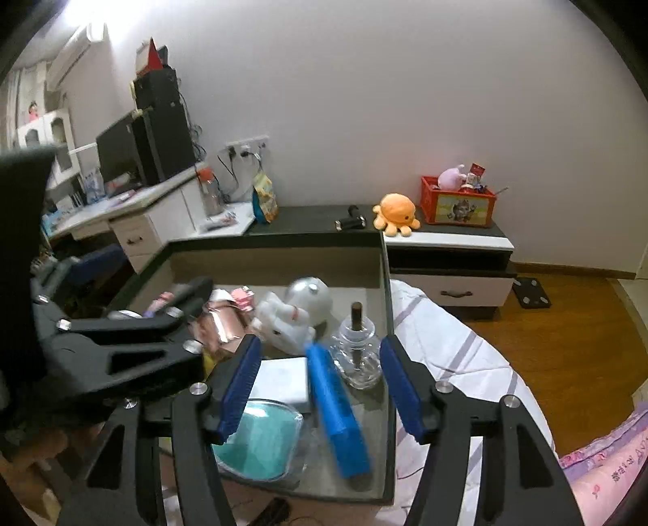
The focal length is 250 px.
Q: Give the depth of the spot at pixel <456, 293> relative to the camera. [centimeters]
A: 95.6 cm or so.
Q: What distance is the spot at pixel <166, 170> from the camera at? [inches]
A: Around 35.9 in.
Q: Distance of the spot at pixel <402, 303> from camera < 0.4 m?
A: yes
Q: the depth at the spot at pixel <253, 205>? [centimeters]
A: The camera is 108.4 cm from the spot at pixel <253, 205>.
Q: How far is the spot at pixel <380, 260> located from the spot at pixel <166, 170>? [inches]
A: Approximately 43.9 in.
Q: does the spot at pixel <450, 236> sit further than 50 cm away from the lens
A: yes
